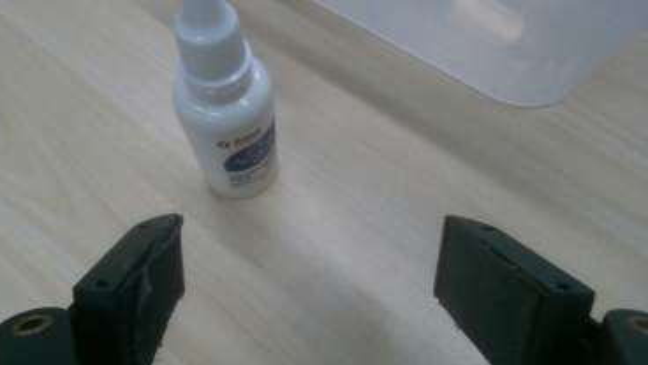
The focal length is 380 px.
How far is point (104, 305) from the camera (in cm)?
6.3
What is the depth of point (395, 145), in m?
0.159
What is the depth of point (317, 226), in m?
0.148
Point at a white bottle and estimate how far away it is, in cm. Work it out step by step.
Pixel: (224, 92)
Endpoints: (175, 98), (272, 98)
Apparent size = 272 - 175 = 97 px
Actual size: about 2.8 cm
Depth = focal length * actual size / apparent size = 380 * 2.8 / 97 = 11.0 cm
